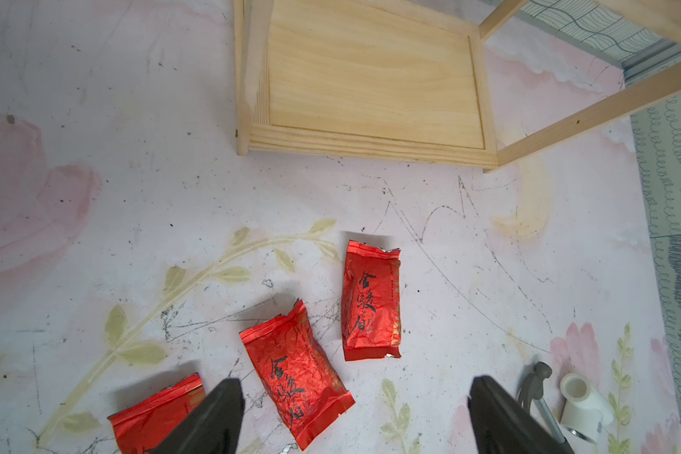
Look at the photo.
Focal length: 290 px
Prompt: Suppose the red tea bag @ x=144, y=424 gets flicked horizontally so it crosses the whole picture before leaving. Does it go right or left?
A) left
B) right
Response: B

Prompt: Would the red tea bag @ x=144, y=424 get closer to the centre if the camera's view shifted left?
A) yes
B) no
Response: A

